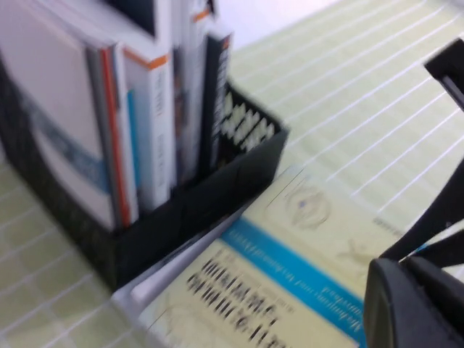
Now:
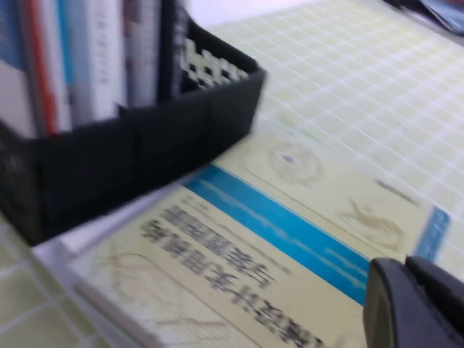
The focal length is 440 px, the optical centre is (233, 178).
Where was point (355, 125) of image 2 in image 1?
[374, 141]
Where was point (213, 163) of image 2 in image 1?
[241, 216]
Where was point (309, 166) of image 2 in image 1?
[317, 209]
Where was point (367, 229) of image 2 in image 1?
[360, 267]
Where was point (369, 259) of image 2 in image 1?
[357, 295]
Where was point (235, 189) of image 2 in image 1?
[255, 239]
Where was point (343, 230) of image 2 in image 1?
[339, 269]
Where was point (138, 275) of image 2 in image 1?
[185, 319]
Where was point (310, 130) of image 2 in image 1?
[331, 152]
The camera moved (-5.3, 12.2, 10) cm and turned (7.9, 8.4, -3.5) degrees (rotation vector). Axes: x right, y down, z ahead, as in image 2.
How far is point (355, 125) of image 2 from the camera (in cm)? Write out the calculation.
In image 1: (374, 141)
Lens distortion: small
Without the rotation = (374, 141) rotated by (-7.9, -8.4, 3.5) degrees = (306, 209)
Disparity in y = 209 − 125 = 84 px
Pixels from centre = 209 − 178 = 31 px
Depth = (focal length × move down − pixels from centre × move ahead) ÷ disparity = (440 × 12.2 − 31 × 10) ÷ 84 = (5368 − 310) ÷ 84 = 5058 ÷ 84 = 60.2 cm
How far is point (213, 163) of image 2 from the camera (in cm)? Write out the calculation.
In image 1: (241, 216)
Lens distortion: small
Without the rotation = (241, 216) rotated by (-7.9, -8.4, 3.5) degrees = (171, 277)
Disparity in y = 277 − 163 = 114 px
Pixels from centre = 277 − 178 = 99 px
Depth = (focal length × move down − pixels from centre × move ahead) ÷ disparity = (440 × 12.2 − 99 × 10) ÷ 114 = (5368 − 990) ÷ 114 = 4378 ÷ 114 = 38.4 cm
